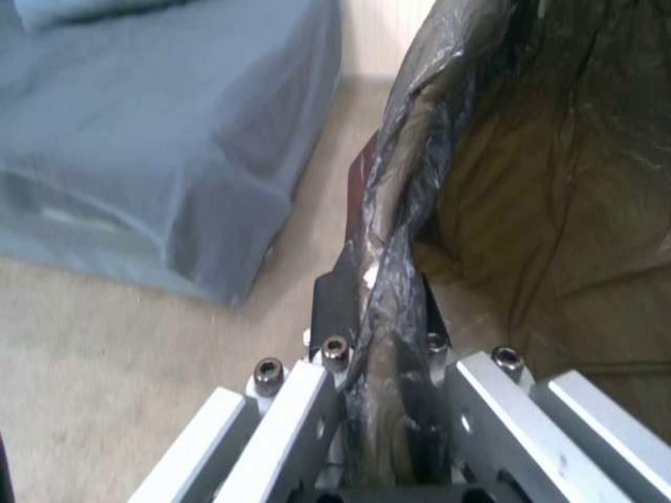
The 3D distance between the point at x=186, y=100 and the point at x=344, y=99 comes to 70 centimeters.
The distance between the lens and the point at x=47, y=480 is 54 centimeters.
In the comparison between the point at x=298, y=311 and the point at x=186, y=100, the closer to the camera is the point at x=186, y=100.
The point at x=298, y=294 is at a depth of 72 centimeters.
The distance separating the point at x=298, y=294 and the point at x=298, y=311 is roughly 4 centimeters.
